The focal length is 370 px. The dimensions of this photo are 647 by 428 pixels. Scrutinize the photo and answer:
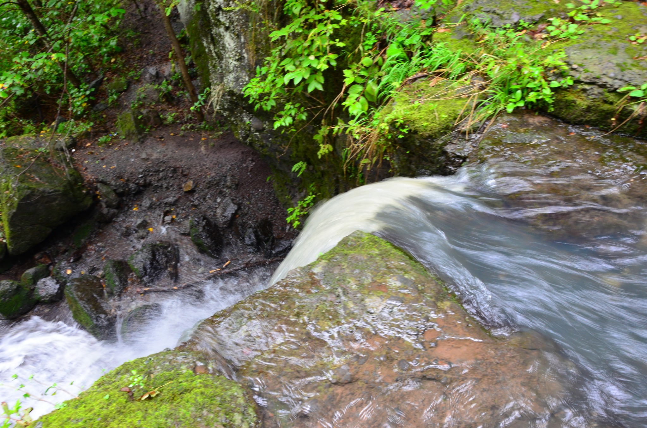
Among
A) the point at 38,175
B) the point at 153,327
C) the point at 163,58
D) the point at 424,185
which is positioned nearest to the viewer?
the point at 424,185

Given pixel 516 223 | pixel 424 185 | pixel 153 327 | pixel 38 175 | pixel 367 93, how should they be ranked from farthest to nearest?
pixel 38 175 > pixel 153 327 > pixel 367 93 > pixel 424 185 > pixel 516 223

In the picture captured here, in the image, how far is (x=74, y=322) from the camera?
206 inches

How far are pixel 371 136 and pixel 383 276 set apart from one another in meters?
1.99

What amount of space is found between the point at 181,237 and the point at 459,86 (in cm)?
477

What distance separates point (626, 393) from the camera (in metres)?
1.64

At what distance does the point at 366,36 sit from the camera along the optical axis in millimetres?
4168

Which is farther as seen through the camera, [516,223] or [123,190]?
[123,190]

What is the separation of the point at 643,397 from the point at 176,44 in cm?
749

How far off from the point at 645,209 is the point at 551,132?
94 centimetres

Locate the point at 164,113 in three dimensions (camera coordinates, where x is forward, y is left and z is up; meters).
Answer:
(7.71, 3.28, 2.08)

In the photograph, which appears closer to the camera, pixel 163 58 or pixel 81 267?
pixel 81 267

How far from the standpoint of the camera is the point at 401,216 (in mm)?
2730

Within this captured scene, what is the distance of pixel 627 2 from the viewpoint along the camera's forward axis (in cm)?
358

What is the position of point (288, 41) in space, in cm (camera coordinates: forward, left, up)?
(417, 39, 193)

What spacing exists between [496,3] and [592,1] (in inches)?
34.1

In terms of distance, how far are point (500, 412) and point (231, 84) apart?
5.05m

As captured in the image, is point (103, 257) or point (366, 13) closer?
point (366, 13)

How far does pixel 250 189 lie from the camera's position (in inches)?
264

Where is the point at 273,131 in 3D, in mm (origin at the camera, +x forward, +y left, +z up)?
(5531, 736, 1222)

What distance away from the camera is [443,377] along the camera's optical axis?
162cm

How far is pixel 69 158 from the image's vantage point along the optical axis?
6.41 meters

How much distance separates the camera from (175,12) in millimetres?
7773
